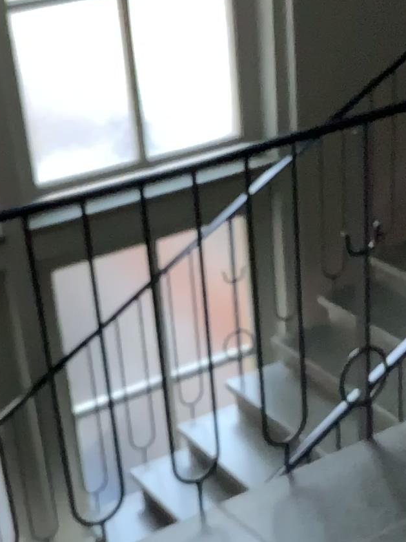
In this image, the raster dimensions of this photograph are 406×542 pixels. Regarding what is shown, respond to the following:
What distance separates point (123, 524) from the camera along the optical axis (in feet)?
8.53

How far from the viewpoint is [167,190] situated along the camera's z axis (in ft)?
7.83

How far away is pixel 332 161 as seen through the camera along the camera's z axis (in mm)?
2680

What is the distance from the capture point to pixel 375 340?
288cm

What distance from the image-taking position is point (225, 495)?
2.70 meters

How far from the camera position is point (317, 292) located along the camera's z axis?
274cm

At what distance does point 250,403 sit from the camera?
8.94ft

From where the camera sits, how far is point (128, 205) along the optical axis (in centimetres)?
234

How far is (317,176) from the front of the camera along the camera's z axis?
2.67 meters
